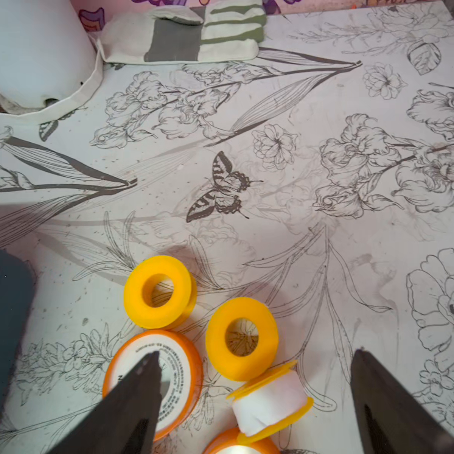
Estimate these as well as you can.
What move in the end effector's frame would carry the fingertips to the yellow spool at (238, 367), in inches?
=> In the tool frame, the offset from the fingertips to the yellow spool at (238, 367) is 0.6 inches to the left, 3.6 inches down and 2.6 inches forward.
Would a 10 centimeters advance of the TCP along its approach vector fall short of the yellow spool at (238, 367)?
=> no
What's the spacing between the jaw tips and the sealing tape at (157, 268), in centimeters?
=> Approximately 16.0 centimeters.
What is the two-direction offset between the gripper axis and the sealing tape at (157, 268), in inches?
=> It's 3.5 inches to the left and 1.9 inches down in the gripper's frame.
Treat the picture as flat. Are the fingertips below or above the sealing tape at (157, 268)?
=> In the picture, the fingertips are below the sealing tape at (157, 268).
